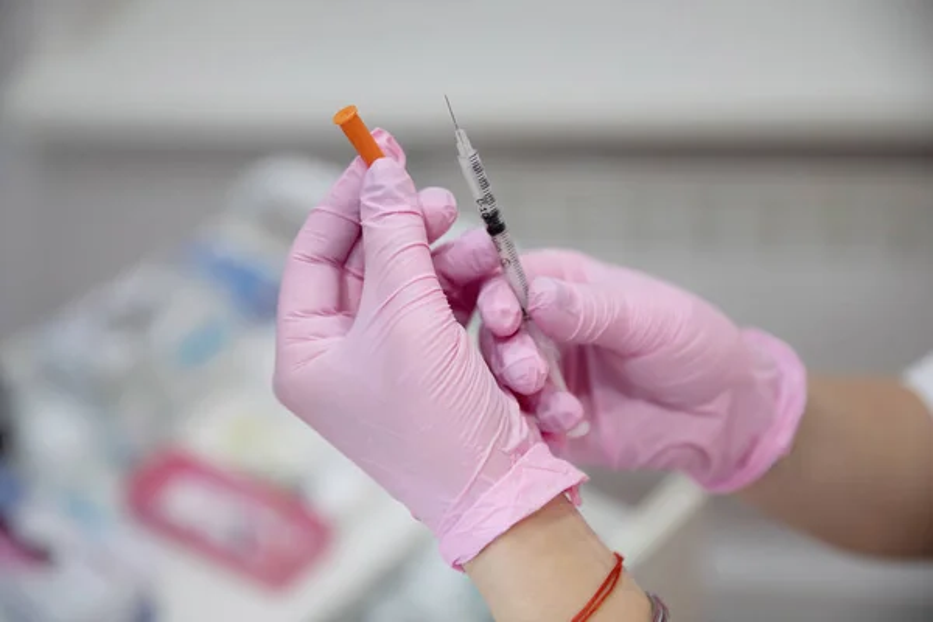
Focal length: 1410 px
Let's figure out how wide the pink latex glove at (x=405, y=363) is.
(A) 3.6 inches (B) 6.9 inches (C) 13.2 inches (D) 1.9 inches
(A)
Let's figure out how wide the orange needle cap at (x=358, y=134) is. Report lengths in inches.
0.3 inches
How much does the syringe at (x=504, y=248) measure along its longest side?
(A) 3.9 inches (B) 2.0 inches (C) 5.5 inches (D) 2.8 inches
(C)
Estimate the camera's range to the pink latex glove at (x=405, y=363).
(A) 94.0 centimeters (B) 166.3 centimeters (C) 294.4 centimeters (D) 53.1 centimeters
(D)
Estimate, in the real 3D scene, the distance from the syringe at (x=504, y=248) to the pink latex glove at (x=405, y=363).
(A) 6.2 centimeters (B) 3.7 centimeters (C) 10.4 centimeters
(A)
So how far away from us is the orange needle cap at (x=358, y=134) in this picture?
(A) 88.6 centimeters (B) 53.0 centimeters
(B)
